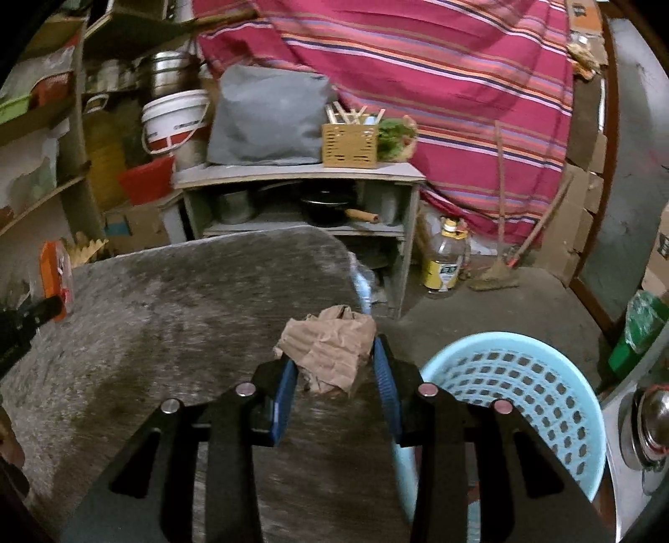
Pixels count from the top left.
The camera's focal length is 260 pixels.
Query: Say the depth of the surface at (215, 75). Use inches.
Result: 31.8
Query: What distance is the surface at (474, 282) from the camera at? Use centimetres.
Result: 112.1
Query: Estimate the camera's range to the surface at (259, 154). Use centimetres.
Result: 75.3
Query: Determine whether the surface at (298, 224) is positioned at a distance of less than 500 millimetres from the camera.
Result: no
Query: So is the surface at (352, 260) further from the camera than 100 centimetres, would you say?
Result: no
